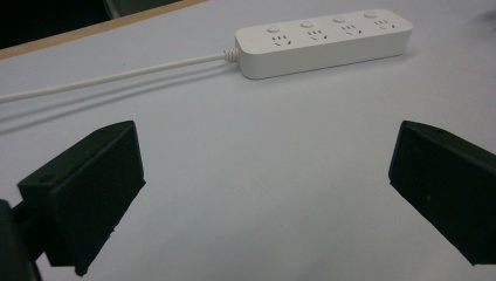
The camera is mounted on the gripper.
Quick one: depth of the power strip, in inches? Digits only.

11.0

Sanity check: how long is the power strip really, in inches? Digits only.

7.9

